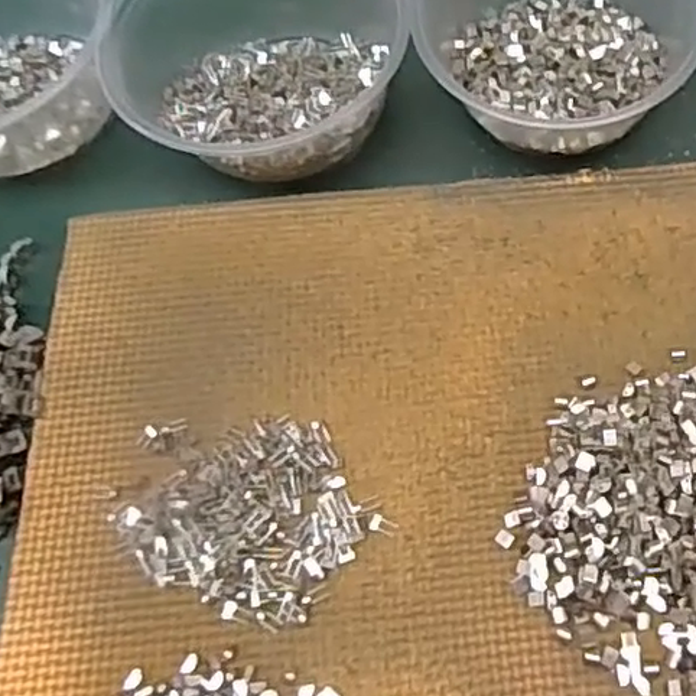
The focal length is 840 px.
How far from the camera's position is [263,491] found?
34.7 centimetres

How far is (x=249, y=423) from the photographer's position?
14.26 inches

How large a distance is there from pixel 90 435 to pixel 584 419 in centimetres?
20.1

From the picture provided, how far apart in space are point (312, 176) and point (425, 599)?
0.661 ft

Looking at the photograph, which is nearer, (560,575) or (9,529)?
(560,575)

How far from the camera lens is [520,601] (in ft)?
1.022

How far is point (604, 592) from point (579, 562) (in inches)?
0.54

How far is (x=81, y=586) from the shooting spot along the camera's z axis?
0.352 metres

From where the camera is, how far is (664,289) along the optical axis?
352 millimetres

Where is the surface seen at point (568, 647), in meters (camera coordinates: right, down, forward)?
(0.081, 0.107, 0.302)

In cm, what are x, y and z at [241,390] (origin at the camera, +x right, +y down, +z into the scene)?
(-4.0, 1.6, 37.0)

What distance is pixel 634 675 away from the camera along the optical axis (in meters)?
0.291

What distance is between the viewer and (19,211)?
0.448 m

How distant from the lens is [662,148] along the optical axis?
38.5cm

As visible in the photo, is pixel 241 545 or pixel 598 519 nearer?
pixel 598 519

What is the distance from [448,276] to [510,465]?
9.1 centimetres

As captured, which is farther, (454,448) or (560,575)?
(454,448)

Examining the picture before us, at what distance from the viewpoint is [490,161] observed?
400 millimetres

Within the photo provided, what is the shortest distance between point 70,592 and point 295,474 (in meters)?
0.091

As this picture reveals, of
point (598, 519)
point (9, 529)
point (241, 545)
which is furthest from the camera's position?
point (9, 529)

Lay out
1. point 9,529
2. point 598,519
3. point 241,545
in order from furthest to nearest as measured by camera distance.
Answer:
point 9,529 > point 241,545 > point 598,519

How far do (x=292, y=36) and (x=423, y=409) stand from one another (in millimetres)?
221

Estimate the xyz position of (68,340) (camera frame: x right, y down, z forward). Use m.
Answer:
(-0.115, -0.005, 0.398)
